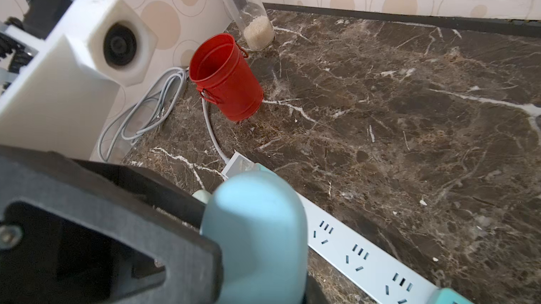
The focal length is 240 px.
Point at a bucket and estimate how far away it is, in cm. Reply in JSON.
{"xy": [228, 86], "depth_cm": 39.9}
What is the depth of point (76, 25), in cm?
9.9
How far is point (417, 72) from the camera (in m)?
0.34
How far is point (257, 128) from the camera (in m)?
0.44
